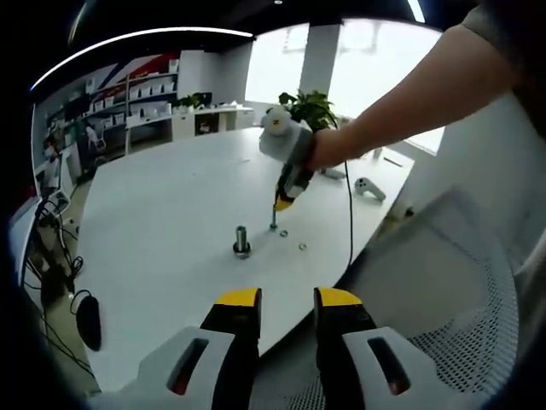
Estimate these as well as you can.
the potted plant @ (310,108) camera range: 3.1 feet.
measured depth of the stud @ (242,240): 1.1 feet.
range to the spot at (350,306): 0.3 feet.
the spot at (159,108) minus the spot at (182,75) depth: -3.6 feet.
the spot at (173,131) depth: 7.8 feet.
